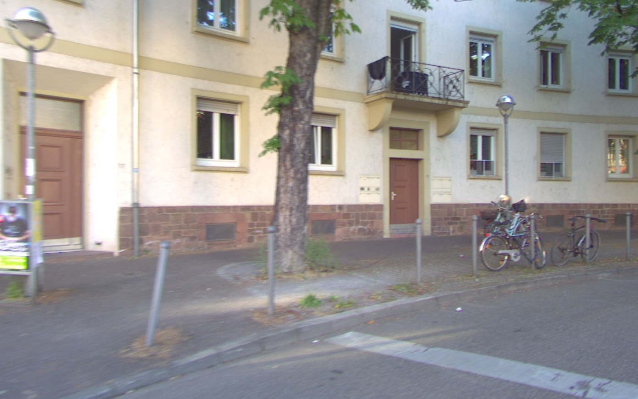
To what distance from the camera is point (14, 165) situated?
8.17 meters

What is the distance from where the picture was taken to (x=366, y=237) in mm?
12975

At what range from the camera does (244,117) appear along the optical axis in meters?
10.9

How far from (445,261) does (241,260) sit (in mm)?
4060

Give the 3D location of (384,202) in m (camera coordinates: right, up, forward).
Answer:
(1.90, -0.07, 13.53)

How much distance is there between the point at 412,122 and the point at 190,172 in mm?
7121

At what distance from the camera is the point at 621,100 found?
17.3m

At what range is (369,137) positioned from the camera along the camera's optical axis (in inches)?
521

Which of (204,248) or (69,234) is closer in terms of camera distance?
(69,234)

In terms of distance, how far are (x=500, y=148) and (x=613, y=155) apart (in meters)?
5.49

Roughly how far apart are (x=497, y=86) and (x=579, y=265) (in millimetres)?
7753

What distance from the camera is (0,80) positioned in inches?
296

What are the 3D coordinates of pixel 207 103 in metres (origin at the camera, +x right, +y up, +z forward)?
(-2.62, 2.14, 10.47)

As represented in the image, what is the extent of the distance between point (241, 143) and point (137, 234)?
10.9 ft

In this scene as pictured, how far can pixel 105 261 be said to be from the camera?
8351mm

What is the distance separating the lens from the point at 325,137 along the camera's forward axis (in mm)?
13179

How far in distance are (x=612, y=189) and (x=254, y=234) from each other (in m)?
13.6

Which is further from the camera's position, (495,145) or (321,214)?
(495,145)

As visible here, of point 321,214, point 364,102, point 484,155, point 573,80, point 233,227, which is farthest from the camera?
point 573,80

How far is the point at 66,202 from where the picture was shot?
900cm

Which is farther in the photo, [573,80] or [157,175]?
[573,80]

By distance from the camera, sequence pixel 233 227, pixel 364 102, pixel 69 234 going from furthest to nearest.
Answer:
pixel 364 102 → pixel 233 227 → pixel 69 234

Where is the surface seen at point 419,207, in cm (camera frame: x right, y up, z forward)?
(312, -24, 1452)
